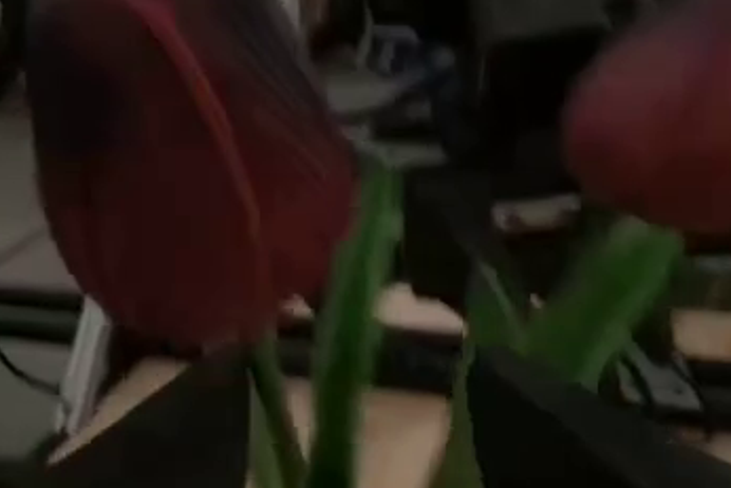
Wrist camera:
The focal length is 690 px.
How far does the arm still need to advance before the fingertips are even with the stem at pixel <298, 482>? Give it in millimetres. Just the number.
13
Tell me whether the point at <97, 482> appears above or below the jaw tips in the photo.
below
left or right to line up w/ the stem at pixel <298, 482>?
left
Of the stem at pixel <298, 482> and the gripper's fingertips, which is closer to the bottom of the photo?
the stem at pixel <298, 482>
